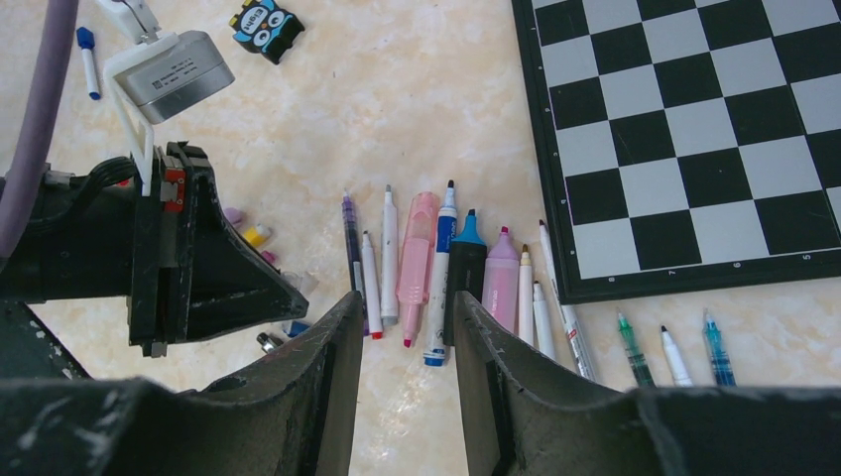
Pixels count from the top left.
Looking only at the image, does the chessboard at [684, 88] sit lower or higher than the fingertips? The chessboard at [684, 88] is higher in the image.
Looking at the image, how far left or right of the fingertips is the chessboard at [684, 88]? 7.2 inches to the right.
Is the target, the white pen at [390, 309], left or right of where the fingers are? Left, I think.
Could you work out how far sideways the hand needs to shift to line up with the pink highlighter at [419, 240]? 0.1 inches to the right or so.
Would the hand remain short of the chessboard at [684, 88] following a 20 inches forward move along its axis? no
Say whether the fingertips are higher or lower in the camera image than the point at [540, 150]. In the camera image, the fingertips appear lower than the point at [540, 150].
